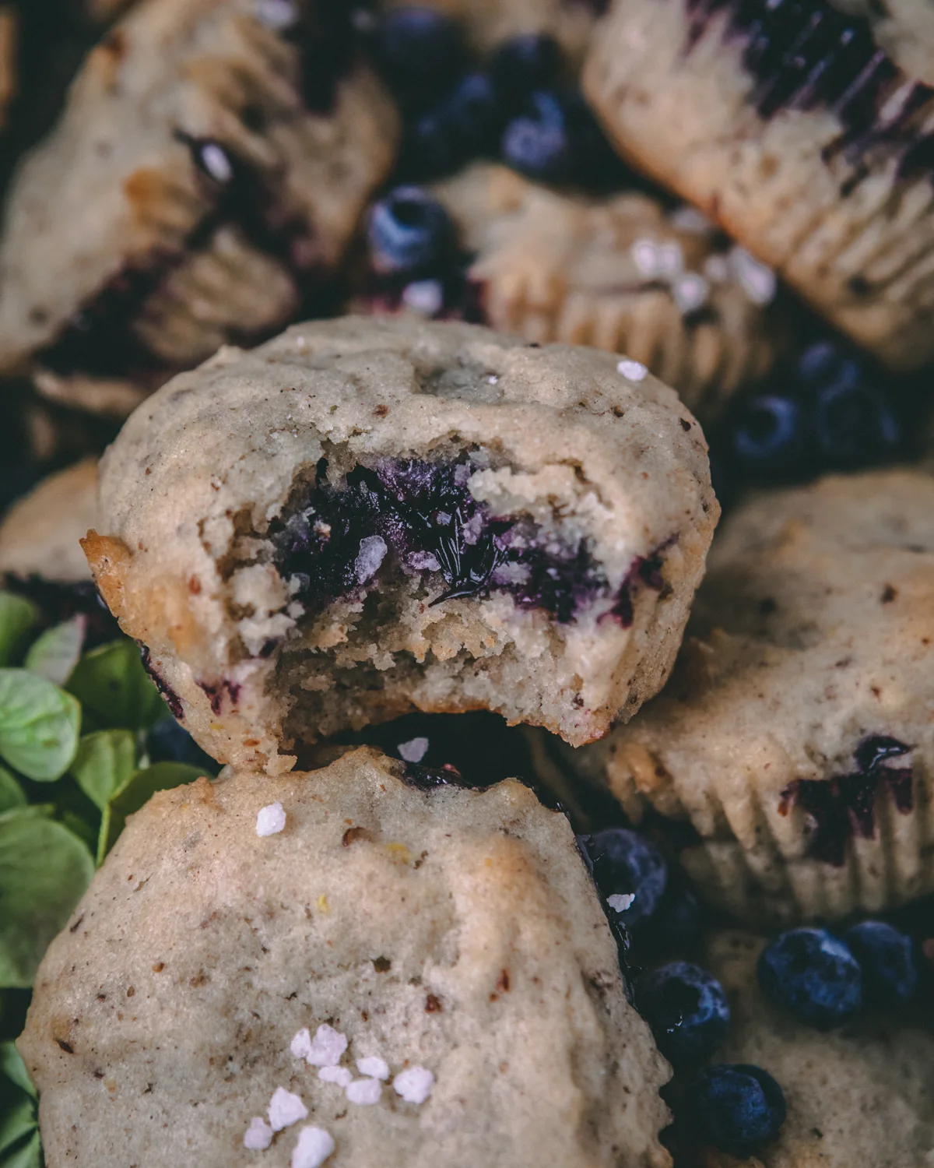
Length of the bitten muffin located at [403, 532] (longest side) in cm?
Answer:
7 cm or so.
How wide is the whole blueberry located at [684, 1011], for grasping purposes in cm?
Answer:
About 1 cm across.
